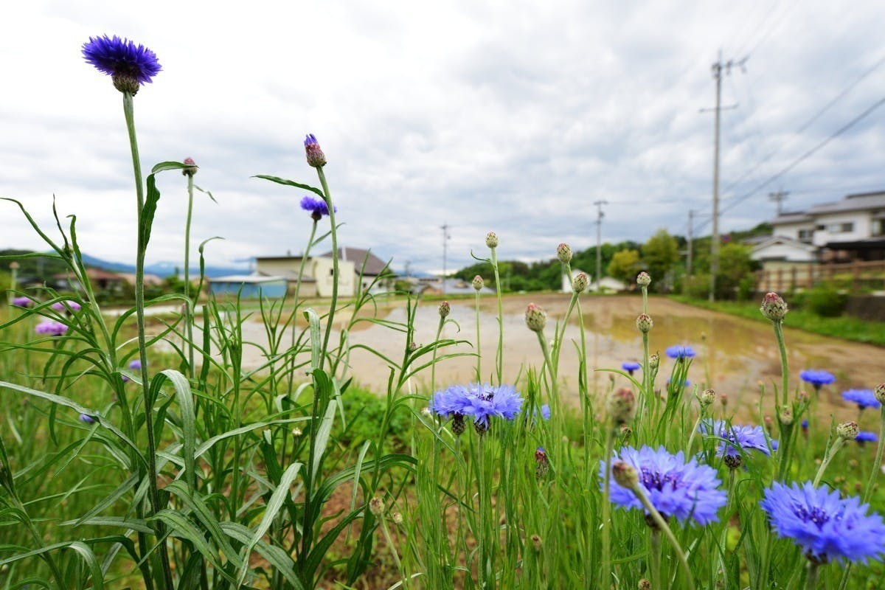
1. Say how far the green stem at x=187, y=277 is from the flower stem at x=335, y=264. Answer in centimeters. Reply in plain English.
The distance is about 11.4 cm.
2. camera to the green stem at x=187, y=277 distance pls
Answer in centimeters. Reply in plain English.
I'd estimate 33.0 cm.
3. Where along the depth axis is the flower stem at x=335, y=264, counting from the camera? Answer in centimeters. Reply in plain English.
About 29.2 cm.
